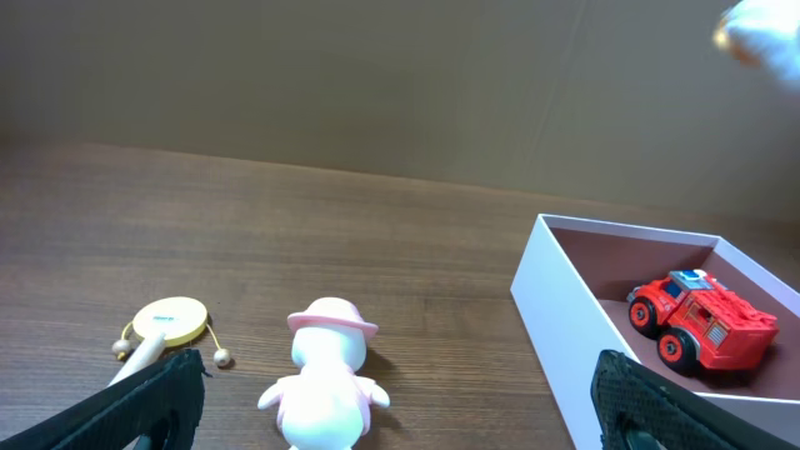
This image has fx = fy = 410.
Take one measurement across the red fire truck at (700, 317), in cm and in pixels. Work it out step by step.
True span ~ 8.6 cm
Edges: (669, 367), (722, 284)
Span in the image = sqrt((722 - 669)**2 + (367 - 284)**2) = 98 px
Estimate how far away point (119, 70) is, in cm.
52.7
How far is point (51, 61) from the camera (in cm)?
51.7
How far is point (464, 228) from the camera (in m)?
0.519
